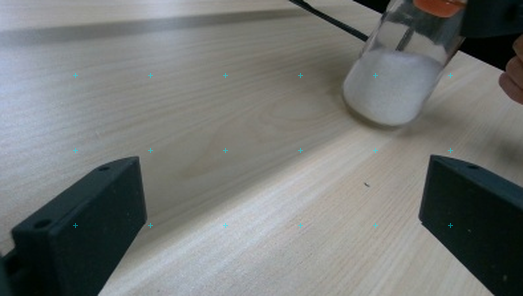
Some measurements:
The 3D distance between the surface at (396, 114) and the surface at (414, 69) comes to 3.3 cm.
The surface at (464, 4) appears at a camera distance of 15.9 cm.
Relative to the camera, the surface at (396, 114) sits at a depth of 20.2 cm.
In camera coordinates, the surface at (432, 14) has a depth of 16.6 cm.
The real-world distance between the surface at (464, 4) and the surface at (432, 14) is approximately 1.5 cm.
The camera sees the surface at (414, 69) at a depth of 18.2 cm.
